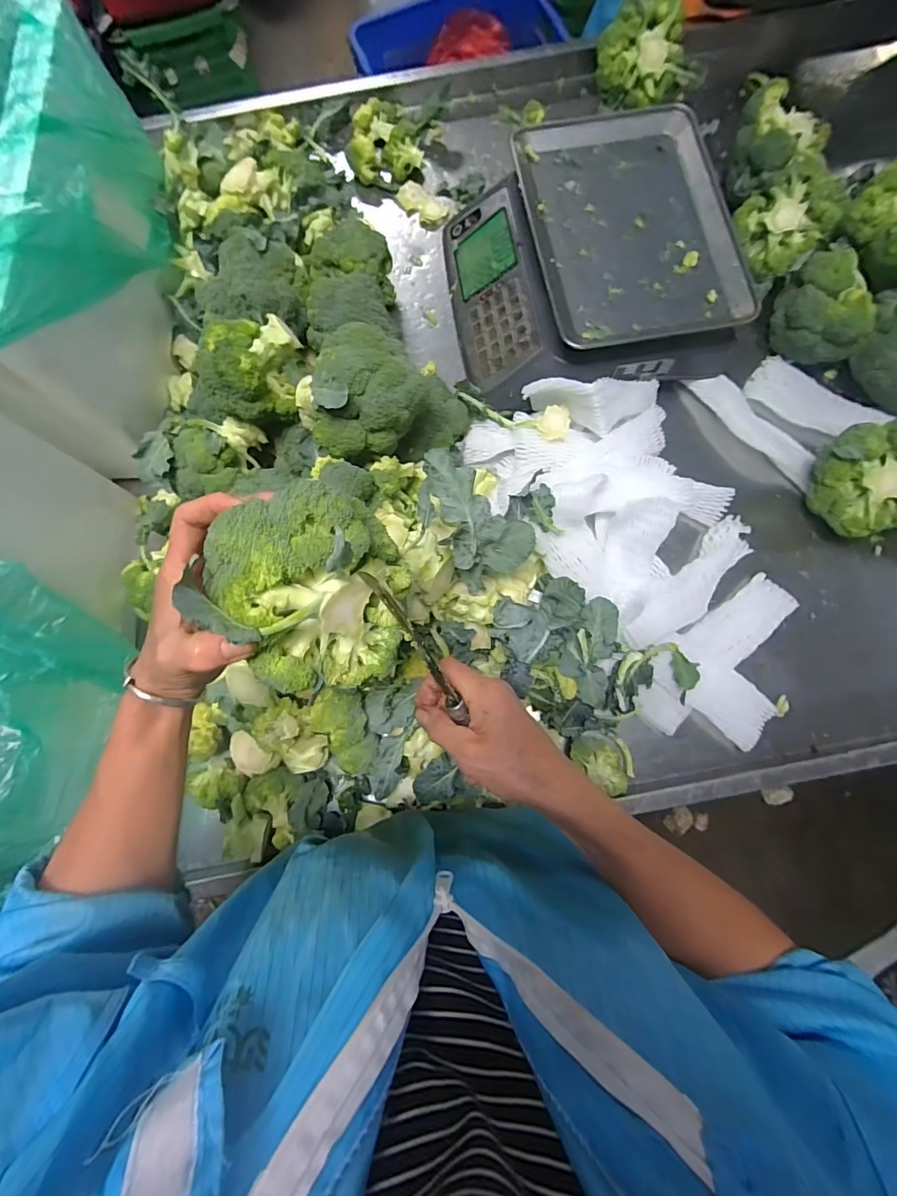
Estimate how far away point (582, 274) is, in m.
0.552
